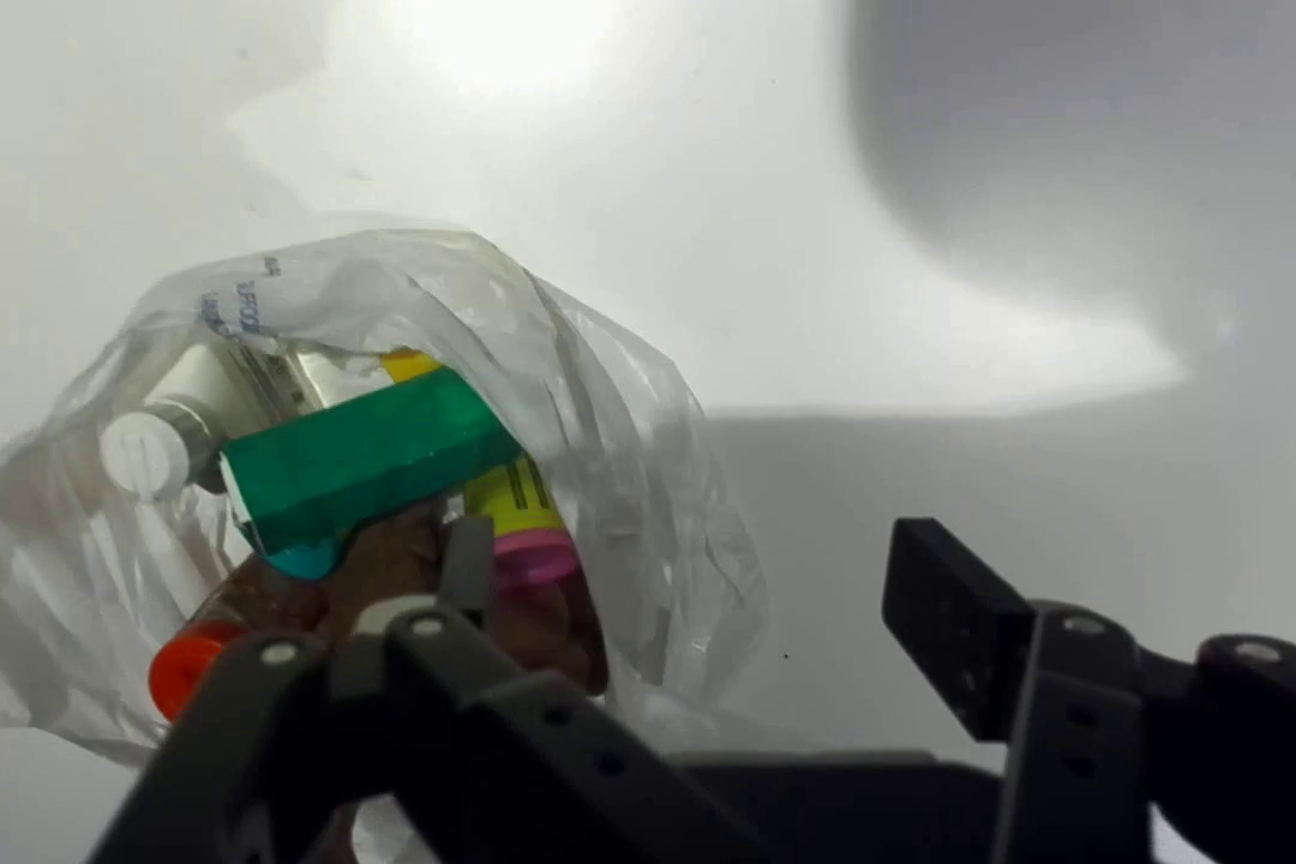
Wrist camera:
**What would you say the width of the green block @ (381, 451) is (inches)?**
1.8 inches

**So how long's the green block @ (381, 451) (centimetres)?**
9.9 centimetres

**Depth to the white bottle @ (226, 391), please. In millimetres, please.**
328 millimetres

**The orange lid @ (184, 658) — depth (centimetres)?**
32.9 centimetres

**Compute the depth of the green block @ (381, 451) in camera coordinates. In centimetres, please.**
32.3 centimetres

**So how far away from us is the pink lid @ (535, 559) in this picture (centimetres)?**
36.6 centimetres

